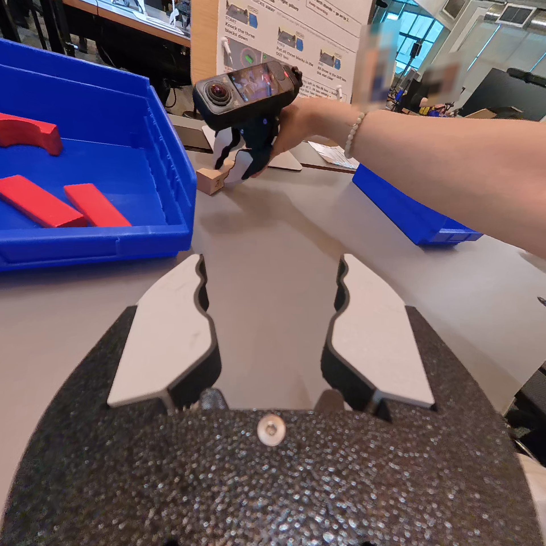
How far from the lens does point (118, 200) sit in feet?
0.98

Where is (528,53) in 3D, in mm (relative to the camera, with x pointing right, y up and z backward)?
(5370, 4611, -4815)

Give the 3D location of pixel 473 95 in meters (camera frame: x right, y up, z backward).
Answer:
(4.136, 3.667, -4.723)

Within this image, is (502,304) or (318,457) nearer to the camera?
(318,457)

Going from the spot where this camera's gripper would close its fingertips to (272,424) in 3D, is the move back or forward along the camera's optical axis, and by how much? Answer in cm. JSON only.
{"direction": "back", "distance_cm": 9.2}

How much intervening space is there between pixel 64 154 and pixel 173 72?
59.53 inches

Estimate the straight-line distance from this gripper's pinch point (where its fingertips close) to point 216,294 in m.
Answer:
0.13

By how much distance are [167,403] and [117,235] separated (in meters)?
0.19

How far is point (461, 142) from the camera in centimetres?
22.8

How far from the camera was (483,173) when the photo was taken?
0.734 ft

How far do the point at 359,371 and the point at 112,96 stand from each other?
0.47 metres

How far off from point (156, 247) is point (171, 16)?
178.7 cm

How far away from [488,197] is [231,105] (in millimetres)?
273

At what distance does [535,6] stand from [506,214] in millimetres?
8066

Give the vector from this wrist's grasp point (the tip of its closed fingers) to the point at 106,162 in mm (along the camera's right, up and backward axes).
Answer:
(-250, 155, -201)

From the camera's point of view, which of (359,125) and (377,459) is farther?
(359,125)

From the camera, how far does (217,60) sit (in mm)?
356

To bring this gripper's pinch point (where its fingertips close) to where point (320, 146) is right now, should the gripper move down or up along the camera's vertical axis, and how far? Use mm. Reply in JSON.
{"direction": "up", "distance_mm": 416}

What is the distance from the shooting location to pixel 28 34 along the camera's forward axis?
2323 mm

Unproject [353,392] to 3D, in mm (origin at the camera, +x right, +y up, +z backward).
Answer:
(23, -35, -67)

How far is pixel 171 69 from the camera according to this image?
1331 mm

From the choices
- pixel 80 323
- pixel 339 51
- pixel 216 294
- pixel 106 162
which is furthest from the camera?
pixel 339 51

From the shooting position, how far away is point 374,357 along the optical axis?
0.07 meters

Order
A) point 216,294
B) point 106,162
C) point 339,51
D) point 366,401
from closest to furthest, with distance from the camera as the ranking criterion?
1. point 366,401
2. point 216,294
3. point 106,162
4. point 339,51

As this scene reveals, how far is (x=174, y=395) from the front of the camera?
0.203 feet

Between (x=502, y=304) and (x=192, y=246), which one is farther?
(x=502, y=304)

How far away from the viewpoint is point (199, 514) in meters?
0.04
